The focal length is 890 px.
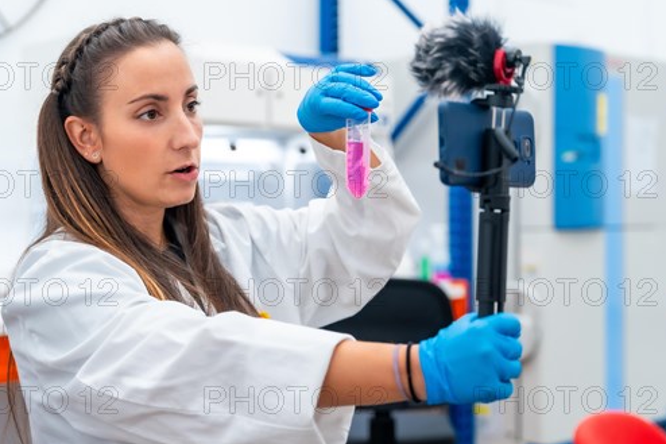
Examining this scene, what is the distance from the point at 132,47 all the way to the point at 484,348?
2.17 ft

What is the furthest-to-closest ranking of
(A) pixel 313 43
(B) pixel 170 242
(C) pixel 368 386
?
(A) pixel 313 43 → (B) pixel 170 242 → (C) pixel 368 386

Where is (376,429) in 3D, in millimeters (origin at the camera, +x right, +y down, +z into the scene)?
(119, 565, 2414)

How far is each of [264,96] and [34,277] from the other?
169 centimetres

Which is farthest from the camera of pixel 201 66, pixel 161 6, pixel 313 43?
pixel 313 43

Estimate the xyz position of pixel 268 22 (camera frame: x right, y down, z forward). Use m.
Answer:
(-0.25, -0.77, 3.45)

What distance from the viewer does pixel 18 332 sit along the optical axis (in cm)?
114

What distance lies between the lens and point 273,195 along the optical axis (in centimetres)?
285

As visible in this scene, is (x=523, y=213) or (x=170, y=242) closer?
(x=170, y=242)

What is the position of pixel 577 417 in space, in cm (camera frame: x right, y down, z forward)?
(84, 67, 304)

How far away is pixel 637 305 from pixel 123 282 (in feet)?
8.19

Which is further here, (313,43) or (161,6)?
(313,43)

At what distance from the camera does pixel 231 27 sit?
129 inches

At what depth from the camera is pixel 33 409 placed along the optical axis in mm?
1183

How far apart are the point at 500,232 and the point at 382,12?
116 inches

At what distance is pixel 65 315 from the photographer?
3.46ft

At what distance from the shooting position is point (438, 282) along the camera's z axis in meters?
2.81

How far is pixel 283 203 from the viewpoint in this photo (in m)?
2.88

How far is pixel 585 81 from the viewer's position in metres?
2.97

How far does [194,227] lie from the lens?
1365 millimetres

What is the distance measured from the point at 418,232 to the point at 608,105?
80cm

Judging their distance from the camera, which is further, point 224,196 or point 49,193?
point 224,196

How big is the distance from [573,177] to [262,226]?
1.72 m
